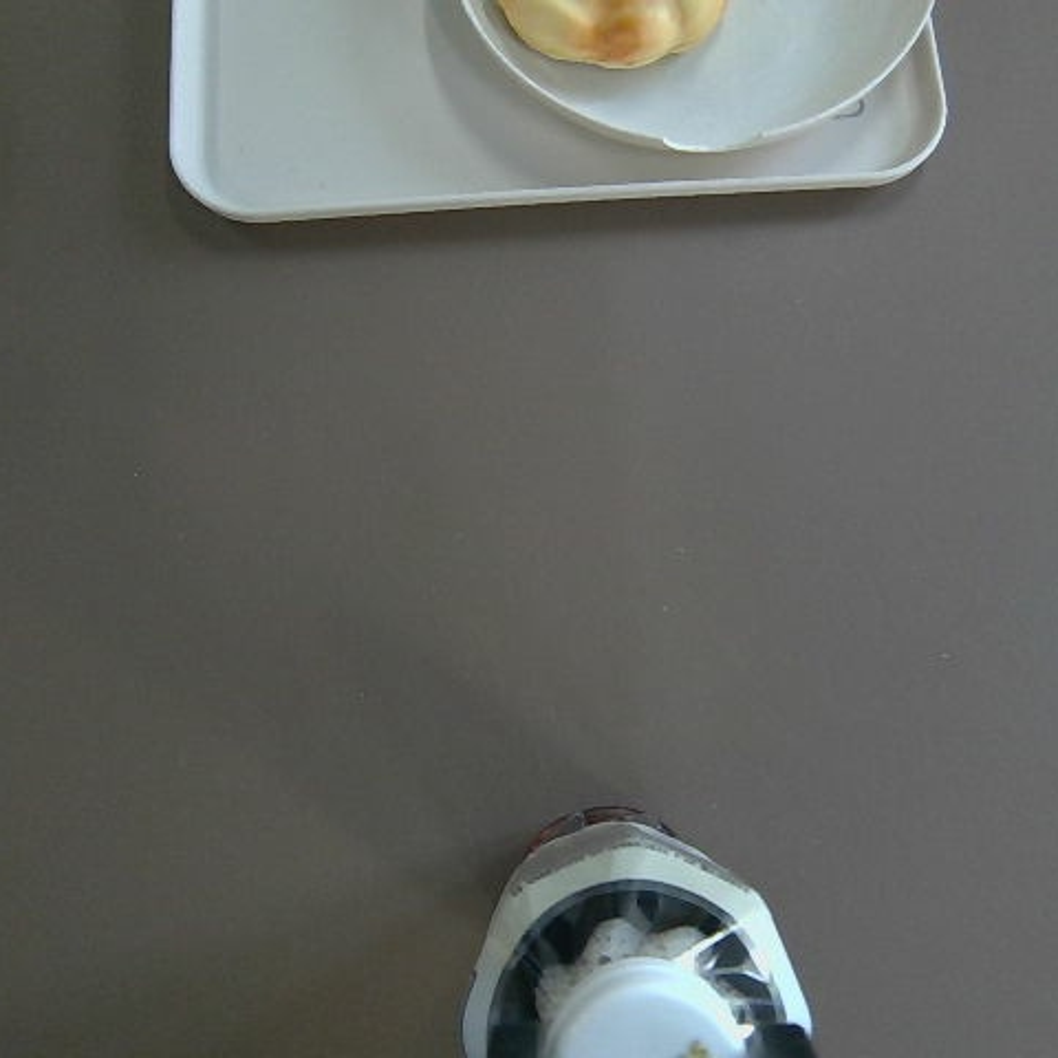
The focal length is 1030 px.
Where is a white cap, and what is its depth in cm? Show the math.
Position in the image: (642, 1019)
Edge pixels: (560, 1007), (728, 1007)
Size in pixels = 728 - 560 = 168 px
True size ~ 2.9 cm
Distance = focal length * true size / size in pixels = 1030 * 2.9 / 168 = 17.8 cm
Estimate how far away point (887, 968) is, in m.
0.34
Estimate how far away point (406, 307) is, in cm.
39.4
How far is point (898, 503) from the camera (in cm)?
37.9
